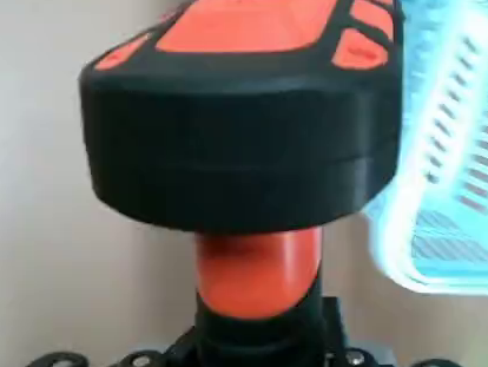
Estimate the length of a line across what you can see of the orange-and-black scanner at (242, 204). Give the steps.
Actual span: about 4.8 cm
Edges: (106, 204), (364, 204)
Span in the image = 364 - 106 = 258 px
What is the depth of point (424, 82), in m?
0.369
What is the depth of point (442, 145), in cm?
56.1
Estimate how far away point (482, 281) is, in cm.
44.5
